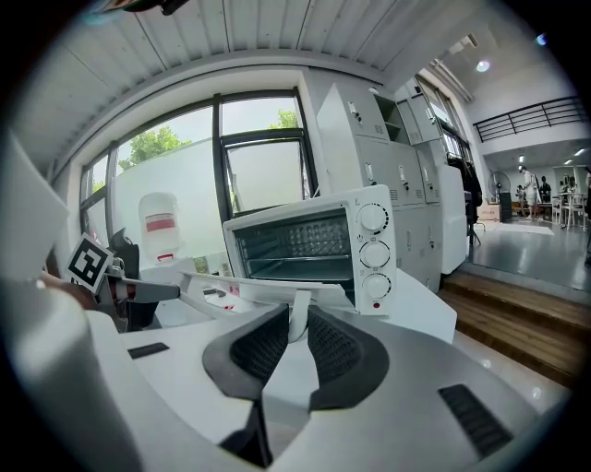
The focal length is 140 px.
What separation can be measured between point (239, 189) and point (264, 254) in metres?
1.13

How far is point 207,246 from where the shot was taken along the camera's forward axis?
1.28 m

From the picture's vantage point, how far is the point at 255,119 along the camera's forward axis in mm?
1248

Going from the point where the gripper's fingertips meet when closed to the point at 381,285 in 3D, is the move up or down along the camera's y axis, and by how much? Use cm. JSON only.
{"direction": "down", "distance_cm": 3.4}

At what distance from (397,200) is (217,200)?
1.44 metres

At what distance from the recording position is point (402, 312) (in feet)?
0.82

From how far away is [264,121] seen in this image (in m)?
1.27

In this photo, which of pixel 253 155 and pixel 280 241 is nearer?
pixel 280 241

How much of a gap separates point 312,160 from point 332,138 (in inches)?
17.97

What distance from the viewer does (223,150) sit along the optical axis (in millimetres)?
1161

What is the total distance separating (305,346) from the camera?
0.758ft

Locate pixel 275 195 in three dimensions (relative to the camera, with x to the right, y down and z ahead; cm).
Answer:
(-23.3, -43.2, 141.4)

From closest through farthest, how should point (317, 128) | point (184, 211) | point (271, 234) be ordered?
point (271, 234)
point (317, 128)
point (184, 211)

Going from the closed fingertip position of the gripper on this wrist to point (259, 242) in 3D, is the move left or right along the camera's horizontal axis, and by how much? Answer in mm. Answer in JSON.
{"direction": "left", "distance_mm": 127}

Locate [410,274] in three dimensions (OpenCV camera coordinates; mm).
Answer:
(832, 276, 850)

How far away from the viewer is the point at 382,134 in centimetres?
71.2

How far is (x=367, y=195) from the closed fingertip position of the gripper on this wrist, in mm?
208

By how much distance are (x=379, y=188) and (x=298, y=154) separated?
1.48 metres

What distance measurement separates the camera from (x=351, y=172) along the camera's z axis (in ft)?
2.56

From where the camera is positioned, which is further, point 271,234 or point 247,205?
point 247,205

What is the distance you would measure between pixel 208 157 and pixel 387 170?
1.59 m

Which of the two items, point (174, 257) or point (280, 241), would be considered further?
point (174, 257)

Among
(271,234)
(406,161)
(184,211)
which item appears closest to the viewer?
(271,234)

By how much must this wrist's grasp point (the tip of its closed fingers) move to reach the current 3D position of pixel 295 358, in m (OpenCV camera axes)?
(0.003, 0.166, 0.098)

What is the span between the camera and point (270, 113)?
1.27 metres

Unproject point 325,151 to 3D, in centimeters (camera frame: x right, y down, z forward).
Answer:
(22.8, -70.8, 103.6)

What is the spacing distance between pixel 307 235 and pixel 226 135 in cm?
140.2
